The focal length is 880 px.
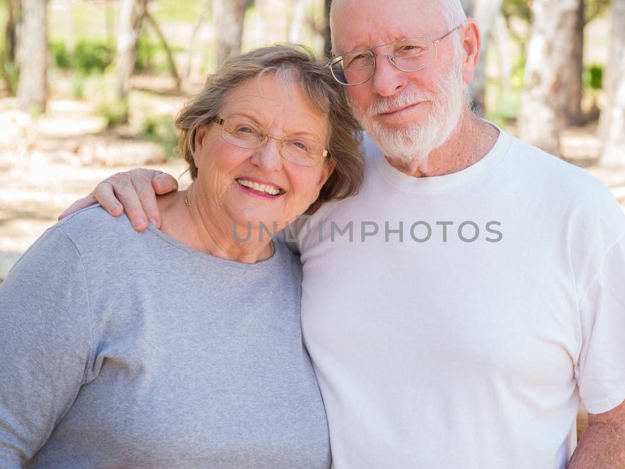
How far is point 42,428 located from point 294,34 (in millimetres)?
32325

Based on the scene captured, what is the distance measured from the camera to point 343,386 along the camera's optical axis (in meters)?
2.26

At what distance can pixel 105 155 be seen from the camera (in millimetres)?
12668

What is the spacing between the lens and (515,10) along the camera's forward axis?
29.2 meters

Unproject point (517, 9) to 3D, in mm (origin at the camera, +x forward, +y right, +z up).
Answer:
(29080, 6821, 7519)

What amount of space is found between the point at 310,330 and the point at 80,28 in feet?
175

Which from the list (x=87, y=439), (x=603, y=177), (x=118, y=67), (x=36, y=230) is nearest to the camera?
(x=87, y=439)

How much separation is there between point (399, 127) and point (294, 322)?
58 centimetres

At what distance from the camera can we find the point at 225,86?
7.44 feet

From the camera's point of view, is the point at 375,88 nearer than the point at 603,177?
Yes

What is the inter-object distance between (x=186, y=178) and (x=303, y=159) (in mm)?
6756

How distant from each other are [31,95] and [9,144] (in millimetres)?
4020

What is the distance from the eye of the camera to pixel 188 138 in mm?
2402

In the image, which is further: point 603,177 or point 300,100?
point 603,177

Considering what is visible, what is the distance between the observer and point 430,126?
87.4 inches

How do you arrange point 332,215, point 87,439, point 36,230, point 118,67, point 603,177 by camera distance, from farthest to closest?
point 118,67 > point 603,177 > point 36,230 > point 332,215 > point 87,439

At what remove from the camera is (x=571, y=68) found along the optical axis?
60.0ft

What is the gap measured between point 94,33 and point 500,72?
28591 mm

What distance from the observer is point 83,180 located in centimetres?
1147

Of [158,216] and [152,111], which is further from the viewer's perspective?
[152,111]

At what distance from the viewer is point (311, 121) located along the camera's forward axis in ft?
7.41

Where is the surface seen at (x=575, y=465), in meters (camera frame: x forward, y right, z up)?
(2.16, 0.65, -0.57)

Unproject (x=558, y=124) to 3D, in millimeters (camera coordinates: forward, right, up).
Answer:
(10712, 3028, 1350)
